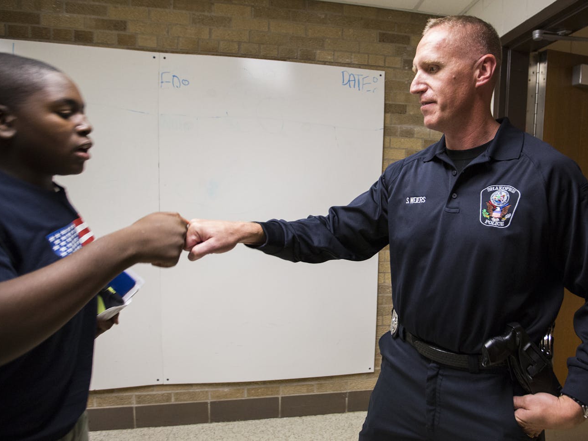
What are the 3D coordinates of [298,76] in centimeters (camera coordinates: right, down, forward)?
(3, -89, 246)

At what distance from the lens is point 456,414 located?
1.14 m

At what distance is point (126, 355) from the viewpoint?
2.42 metres

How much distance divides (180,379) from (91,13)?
2.23 metres

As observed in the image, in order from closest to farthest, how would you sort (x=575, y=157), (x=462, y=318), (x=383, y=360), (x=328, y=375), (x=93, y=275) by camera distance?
(x=93, y=275)
(x=462, y=318)
(x=383, y=360)
(x=575, y=157)
(x=328, y=375)

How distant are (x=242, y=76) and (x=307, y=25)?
54 centimetres

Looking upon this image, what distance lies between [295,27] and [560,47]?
153 centimetres

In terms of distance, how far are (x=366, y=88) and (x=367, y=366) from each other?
72.5 inches

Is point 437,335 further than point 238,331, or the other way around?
point 238,331

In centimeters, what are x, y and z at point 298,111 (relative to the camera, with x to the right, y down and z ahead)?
(3, -68, 247)

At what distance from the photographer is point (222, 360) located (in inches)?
98.6

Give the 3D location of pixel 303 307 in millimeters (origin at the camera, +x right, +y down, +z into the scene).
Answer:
(62, 566, 2572)

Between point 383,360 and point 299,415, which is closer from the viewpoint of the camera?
point 383,360

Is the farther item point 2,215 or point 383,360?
point 383,360

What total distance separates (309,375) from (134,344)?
112 cm

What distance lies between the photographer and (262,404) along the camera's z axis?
2.59 meters

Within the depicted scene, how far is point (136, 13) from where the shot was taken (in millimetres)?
2314

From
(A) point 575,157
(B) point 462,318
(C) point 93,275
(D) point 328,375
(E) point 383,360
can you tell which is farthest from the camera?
(D) point 328,375

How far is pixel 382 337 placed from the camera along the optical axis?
1457 millimetres

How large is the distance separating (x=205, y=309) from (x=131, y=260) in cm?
184

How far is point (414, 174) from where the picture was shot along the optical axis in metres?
1.38

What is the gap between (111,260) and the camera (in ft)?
2.21

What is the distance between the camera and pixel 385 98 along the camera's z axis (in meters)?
2.60
